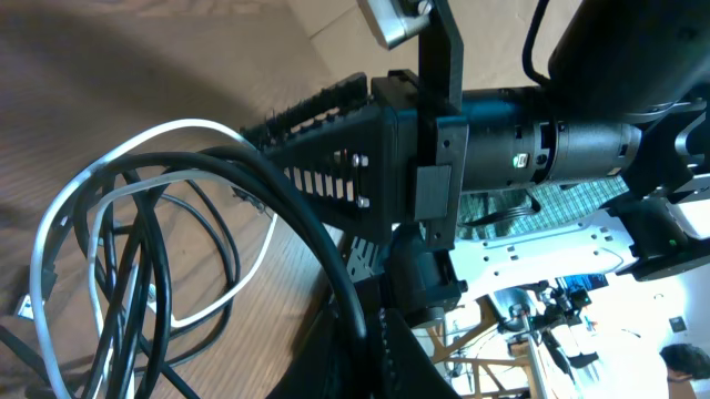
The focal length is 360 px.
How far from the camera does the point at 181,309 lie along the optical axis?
0.972 ft

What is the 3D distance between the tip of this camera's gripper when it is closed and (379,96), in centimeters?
11.0

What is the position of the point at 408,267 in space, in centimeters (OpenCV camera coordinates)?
(5.4, 7.2, 38.5)

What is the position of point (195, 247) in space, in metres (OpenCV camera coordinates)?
(-0.150, 0.044, 0.334)

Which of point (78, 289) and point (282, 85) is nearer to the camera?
point (78, 289)

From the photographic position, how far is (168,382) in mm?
262

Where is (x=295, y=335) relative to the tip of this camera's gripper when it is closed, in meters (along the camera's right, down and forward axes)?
(-0.068, 0.116, 0.304)

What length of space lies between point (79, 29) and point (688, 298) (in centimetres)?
398.1

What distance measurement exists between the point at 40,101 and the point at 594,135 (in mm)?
366

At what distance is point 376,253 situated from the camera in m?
0.589

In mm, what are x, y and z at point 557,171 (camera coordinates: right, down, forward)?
(99, -14, 177)

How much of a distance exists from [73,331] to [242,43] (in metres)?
0.474

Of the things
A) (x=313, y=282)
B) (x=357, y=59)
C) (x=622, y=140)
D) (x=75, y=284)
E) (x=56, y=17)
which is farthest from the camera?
(x=357, y=59)

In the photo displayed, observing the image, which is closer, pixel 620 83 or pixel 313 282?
pixel 620 83

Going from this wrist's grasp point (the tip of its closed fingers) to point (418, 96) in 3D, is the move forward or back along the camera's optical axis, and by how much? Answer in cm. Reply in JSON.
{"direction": "forward", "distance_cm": 6.7}

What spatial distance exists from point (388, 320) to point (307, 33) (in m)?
0.880

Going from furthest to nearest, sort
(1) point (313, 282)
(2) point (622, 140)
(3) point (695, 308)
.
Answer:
(3) point (695, 308) → (1) point (313, 282) → (2) point (622, 140)

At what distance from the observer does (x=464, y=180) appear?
0.180 metres

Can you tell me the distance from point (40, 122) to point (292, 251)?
275 mm

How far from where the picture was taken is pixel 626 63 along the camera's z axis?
136 millimetres

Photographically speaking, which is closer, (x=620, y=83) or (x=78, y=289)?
(x=620, y=83)

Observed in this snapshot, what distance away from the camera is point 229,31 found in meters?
0.548

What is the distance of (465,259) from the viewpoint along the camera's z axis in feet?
1.269

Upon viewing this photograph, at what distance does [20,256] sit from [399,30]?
0.258 m

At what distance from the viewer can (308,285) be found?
45.8cm

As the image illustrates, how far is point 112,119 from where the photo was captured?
0.313 meters

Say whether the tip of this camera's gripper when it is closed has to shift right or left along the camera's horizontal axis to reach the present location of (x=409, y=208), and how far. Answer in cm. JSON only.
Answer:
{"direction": "right", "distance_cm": 2.4}
